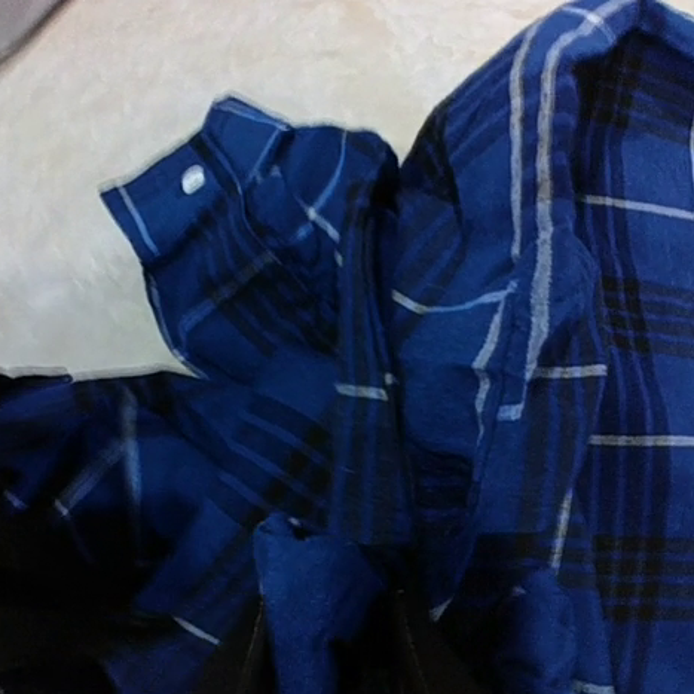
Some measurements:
1. When laying out callouts, which side of the white button near x=192, y=182, left or right, is farther from the gripper? Return JSON.
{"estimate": "left"}
2. In the camera image, if the gripper moves a little to the left, is it moving toward or away from the white button near x=192, y=182? Return JSON.
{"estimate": "toward"}
